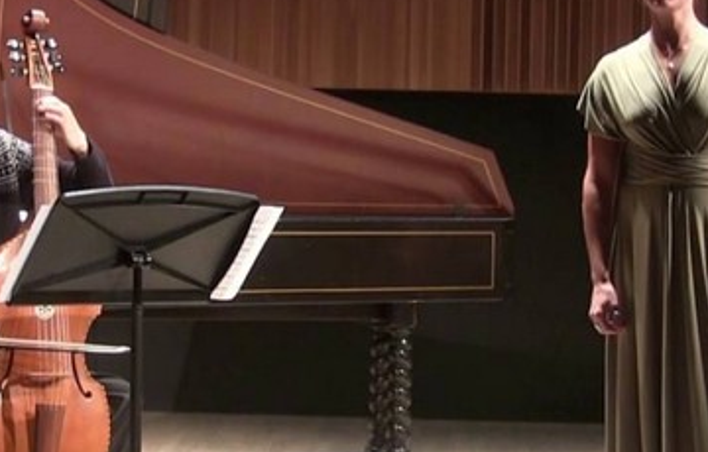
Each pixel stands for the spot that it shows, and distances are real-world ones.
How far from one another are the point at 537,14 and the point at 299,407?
69.9 inches

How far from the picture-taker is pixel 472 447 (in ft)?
21.1

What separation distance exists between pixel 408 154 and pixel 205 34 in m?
1.94

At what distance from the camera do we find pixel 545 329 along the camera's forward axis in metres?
7.12

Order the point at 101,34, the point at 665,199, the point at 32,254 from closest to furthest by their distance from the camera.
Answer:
the point at 32,254, the point at 665,199, the point at 101,34

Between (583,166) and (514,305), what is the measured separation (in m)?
0.60

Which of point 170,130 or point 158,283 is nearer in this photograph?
point 158,283

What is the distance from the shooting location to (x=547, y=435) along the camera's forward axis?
6775mm

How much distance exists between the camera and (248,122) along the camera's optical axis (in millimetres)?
4992

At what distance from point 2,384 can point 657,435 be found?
1.23m

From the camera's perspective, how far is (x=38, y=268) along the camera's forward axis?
294 cm

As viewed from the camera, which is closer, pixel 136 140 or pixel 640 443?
pixel 640 443

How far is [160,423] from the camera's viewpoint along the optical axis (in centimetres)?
682

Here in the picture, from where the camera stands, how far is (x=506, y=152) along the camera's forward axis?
23.2 feet

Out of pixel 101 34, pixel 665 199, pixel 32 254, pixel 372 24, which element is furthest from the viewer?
pixel 372 24

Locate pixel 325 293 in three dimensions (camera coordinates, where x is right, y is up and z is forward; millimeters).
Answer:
(-78, -185, 5027)

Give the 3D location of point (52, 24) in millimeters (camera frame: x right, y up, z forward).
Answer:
(-772, 516, 4666)

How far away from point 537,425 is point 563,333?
1.21ft

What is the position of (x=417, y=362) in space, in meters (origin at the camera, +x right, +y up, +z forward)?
(0.25, -0.53, 7.14)

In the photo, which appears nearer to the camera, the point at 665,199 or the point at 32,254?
the point at 32,254

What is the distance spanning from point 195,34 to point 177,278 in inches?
153

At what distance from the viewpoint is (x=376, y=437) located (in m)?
5.31

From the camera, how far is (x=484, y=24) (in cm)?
688
